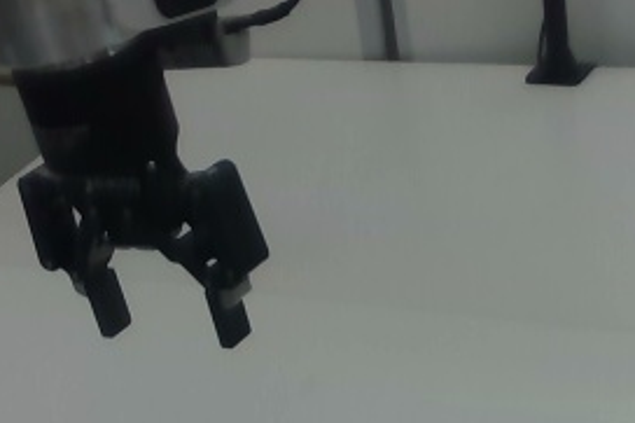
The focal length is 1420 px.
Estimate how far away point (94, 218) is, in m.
0.769
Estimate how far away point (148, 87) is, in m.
0.724
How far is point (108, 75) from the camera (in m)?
0.708
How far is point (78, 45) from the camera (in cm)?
69.1
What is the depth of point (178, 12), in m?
0.705
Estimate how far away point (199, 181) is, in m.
0.721
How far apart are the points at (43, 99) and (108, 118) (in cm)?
3.4
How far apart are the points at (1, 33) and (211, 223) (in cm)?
13.8
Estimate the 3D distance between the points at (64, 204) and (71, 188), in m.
0.035
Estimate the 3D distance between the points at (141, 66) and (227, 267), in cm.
11.1
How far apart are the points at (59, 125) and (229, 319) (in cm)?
13.6
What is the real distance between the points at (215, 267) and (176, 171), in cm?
5.4
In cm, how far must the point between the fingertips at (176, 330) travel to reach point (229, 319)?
5.3
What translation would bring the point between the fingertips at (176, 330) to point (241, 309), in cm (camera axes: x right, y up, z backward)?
4.0, 1.0, 4.0
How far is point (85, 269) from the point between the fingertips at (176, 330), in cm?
6.2
